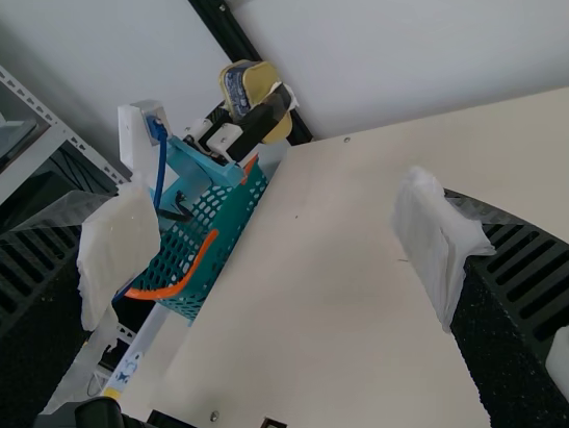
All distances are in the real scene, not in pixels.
[INFO] distance from pixel column 66, row 30 to pixel column 306, row 337: 996 mm.
[INFO] depth of pixel column 209, row 49: 903 mm.
[INFO] pixel column 306, row 337 depth from viewpoint: 582 mm.
[INFO] direct distance pixel column 355, row 90–pixel column 209, row 49: 339 mm.
[INFO] pixel column 224, row 340 or pixel column 66, row 30 in front: Pixel column 224, row 340.
